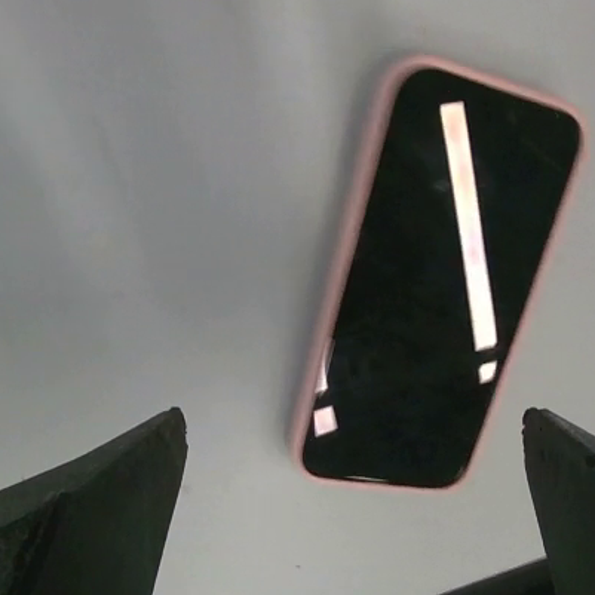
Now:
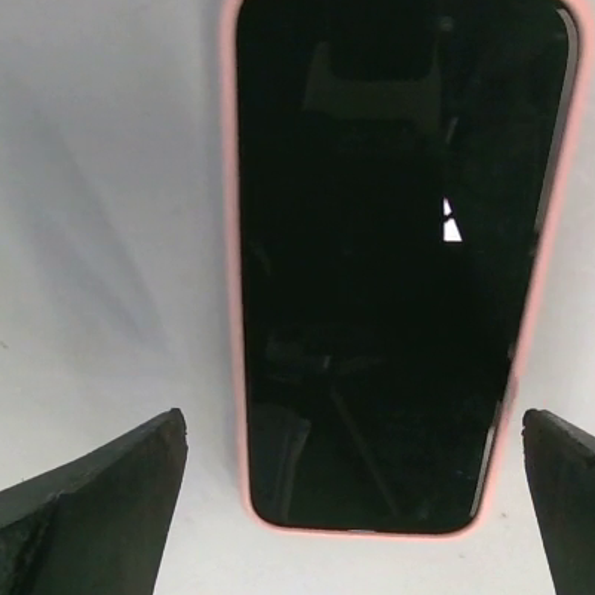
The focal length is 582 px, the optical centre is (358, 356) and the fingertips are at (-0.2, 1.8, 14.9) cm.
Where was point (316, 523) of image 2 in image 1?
[343, 474]
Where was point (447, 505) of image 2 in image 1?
[448, 462]
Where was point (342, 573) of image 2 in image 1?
[343, 531]
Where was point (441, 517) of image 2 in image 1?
[441, 471]
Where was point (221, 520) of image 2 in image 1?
[260, 474]
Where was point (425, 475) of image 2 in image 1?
[438, 435]
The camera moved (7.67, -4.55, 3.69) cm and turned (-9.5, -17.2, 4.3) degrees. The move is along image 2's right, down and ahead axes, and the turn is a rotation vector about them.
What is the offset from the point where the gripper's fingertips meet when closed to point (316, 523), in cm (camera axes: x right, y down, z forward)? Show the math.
Same point in image 1: (343, 474)
Lens distortion: small
Without the rotation = (343, 474) rotated by (9.5, 17.2, -4.3) degrees = (526, 372)
Parallax in x = 526 - 316 = 210 px
Pixels from centre = 526 - 358 = 168 px
Depth = (focal length * move right - pixels from centre * move ahead) / parallax = (582 * 7.67 - 168 * 3.69) / 210 = (4463.94 - 619.92) / 210 = 3844.02 / 210 = 18.3 cm
Right of the camera = (x - centre x) * depth / focal length = (316 - 358) * 18.3 / 582 = -1.3 cm
Down from the camera = (y - centre y) * depth / focal length = (523 - 356) * 18.3 / 582 = 5.3 cm
Offset = (right, down, depth) - fingertips = (-1.3, 5.3, 18.3) - (-0.2, 1.8, 14.9) = (-1.1, 3.5, 3.4) cm
If I closed now, would that point be between the fingertips? no
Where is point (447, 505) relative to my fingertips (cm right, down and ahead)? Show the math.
Same point in image 1: (448, 462)
Lens distortion: small
Without the rotation = (448, 462) rotated by (9.5, 17.2, -4.3) degrees = (644, 355)
Parallax in x = 644 - 447 = 197 px
Pixels from centre = 644 - 358 = 286 px
Depth = (focal length * move right - pixels from centre * move ahead) / parallax = (582 * 7.67 - 286 * 3.69) / 197 = (4463.94 - 1055.34) / 197 = 3408.6 / 197 = 17.3 cm
Right of the camera = (x - centre x) * depth / focal length = (447 - 358) * 17.3 / 582 = 2.6 cm
Down from the camera = (y - centre y) * depth / focal length = (505 - 356) * 17.3 / 582 = 4.4 cm
Offset = (right, down, depth) - fingertips = (2.6, 4.4, 17.3) - (-0.2, 1.8, 14.9) = (2.8, 2.6, 2.4) cm
If I closed now, would that point be between the fingertips? no
